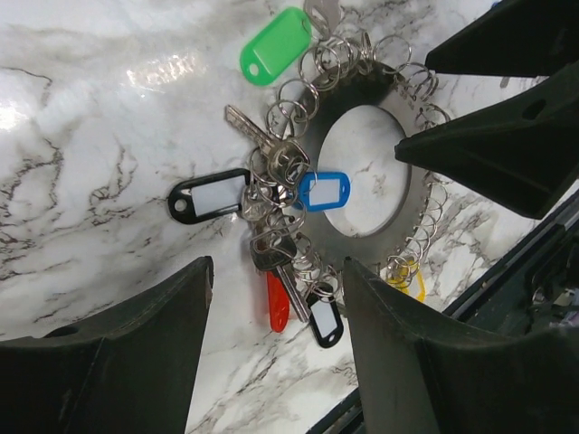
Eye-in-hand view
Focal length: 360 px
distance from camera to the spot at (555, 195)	15.7 cm
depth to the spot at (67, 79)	13.9 cm
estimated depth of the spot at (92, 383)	6.0 cm
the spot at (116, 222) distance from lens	15.7 cm
